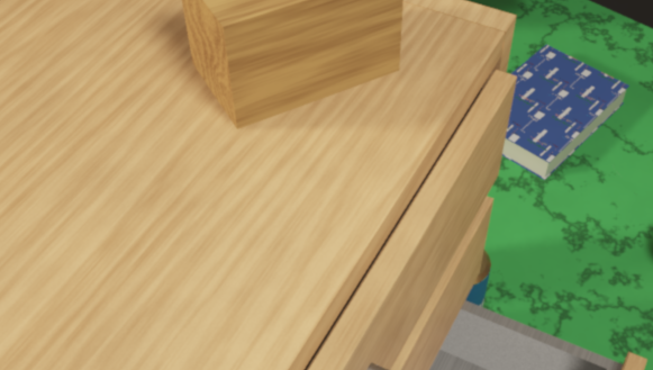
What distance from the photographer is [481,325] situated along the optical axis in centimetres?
56.8

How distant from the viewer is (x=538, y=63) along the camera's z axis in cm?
110.1

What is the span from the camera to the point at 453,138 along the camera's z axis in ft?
1.297

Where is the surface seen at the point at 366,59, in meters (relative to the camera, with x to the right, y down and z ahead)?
(0.019, -0.057, 0.388)

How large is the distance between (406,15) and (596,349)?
53.3 centimetres

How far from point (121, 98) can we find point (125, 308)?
0.118 metres

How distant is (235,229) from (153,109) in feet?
0.273

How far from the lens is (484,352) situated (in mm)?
587

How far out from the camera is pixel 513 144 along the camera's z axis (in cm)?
100.8

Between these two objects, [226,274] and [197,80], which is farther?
[197,80]

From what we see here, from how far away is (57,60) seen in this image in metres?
0.413

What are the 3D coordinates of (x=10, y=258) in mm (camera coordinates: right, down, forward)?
(-122, 28, 331)

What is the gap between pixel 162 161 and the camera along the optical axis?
0.365m

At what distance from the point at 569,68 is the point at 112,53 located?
31.54 inches

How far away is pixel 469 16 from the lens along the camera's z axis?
430 millimetres
